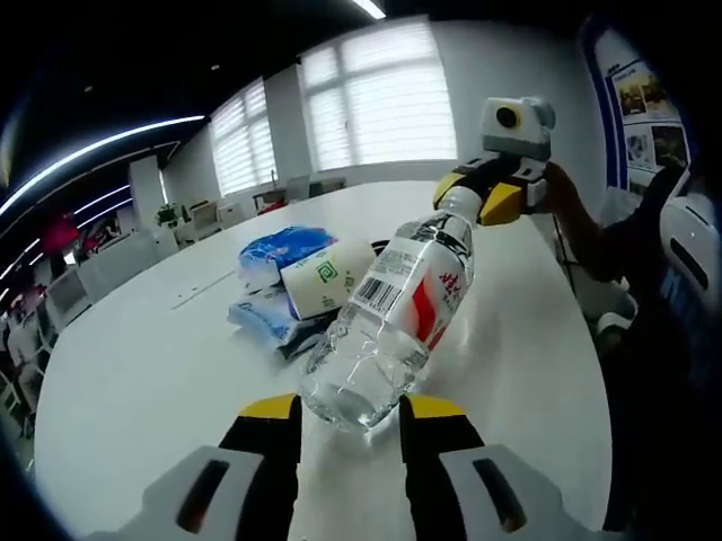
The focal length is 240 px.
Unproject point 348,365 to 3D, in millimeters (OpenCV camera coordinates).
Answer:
(-5, 37, 107)

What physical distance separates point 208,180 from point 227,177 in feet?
2.481

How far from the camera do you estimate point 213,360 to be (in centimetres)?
21.3

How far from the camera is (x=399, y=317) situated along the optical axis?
0.112m

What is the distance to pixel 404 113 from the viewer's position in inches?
74.29

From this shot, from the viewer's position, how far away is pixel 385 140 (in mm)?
2128

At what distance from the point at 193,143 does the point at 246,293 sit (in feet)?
19.235

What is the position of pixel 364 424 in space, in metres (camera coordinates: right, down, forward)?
(0.003, 0.069, 0.105)

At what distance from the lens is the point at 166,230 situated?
2349 millimetres

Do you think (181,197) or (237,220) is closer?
(237,220)

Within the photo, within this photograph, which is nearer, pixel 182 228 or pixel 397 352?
pixel 397 352

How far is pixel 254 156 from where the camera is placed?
313.3cm

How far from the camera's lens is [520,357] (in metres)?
0.165

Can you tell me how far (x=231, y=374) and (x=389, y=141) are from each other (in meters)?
2.506

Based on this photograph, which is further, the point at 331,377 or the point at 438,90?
the point at 438,90

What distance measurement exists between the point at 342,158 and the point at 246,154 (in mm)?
1932

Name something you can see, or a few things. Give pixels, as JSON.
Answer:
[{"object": "water bottle", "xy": [388, 328]}]

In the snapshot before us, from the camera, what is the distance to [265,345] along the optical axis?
0.750ft
